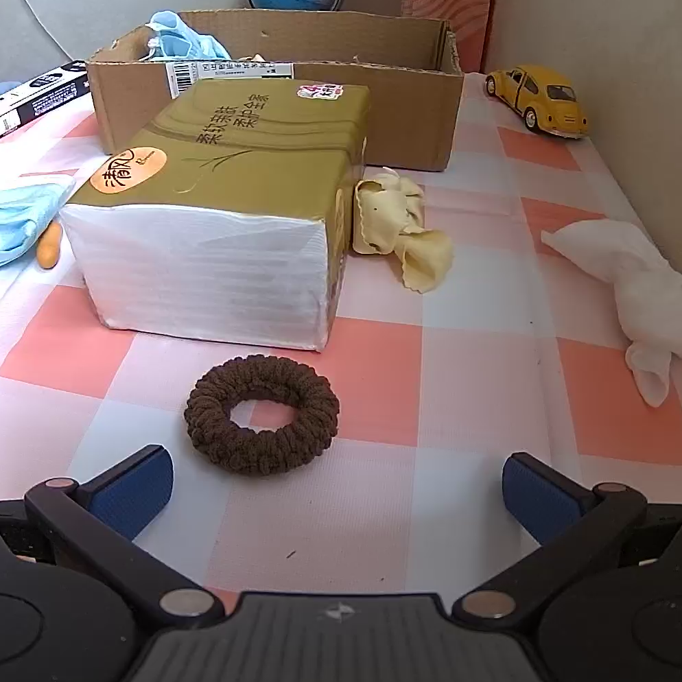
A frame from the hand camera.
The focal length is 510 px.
Is the cardboard box near [328, 38] or is the brown scrunchie the farther one from the camera?
cardboard box
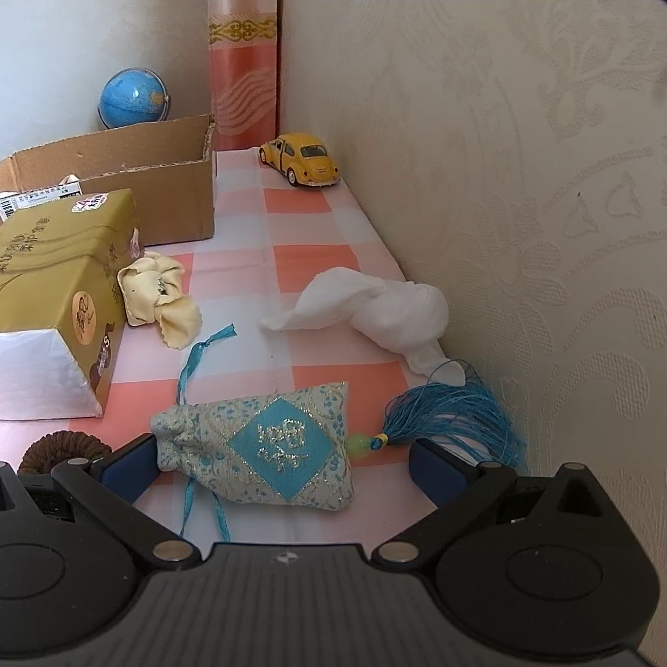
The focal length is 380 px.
Is the yellow toy car or is the embroidered pouch the farther one from the camera?
yellow toy car
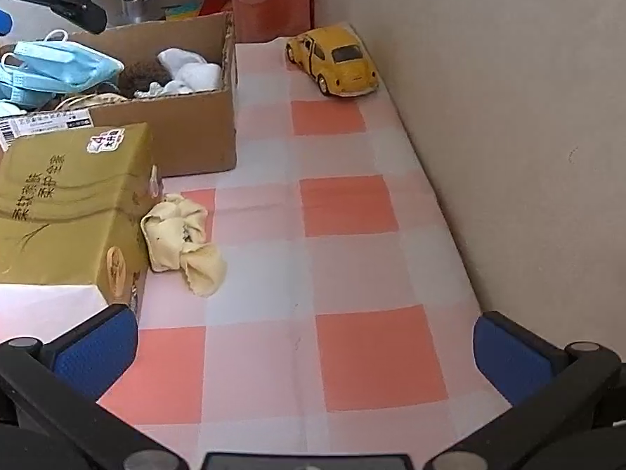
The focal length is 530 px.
Is the pale yellow cloth near [178, 243] or is the yellow toy car the farther one from the camera?
yellow toy car
